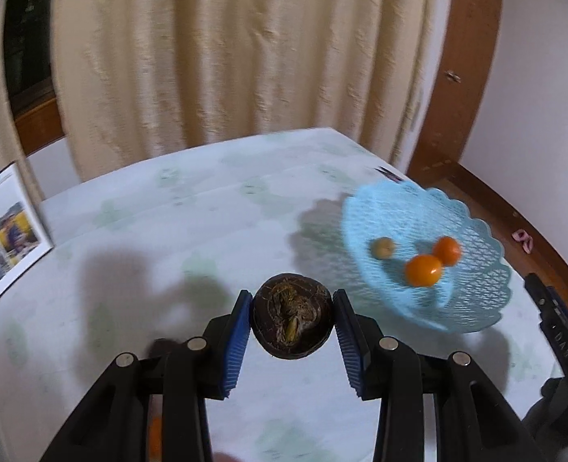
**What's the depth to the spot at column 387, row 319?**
roughly 222 mm

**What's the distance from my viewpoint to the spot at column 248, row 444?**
roughly 136 mm

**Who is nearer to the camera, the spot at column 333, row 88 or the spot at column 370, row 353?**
the spot at column 370, row 353

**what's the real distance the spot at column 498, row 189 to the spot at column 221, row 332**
roughly 2602 mm

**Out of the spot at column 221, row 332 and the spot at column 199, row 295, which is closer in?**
the spot at column 221, row 332

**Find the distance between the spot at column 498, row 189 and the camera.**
roughly 1667 mm

